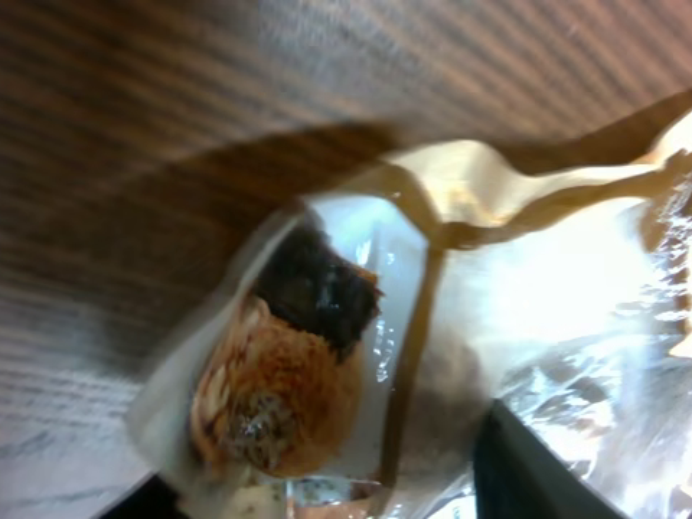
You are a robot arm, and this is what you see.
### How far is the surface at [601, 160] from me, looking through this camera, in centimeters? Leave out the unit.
9.7

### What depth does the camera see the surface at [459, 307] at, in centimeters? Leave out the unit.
9.1

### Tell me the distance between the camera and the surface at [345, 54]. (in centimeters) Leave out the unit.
7.3

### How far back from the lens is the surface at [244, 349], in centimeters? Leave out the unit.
7.3

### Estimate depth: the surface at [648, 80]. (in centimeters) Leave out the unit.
9.1

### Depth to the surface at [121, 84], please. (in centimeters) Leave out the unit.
6.7

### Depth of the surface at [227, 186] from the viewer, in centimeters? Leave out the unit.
7.8

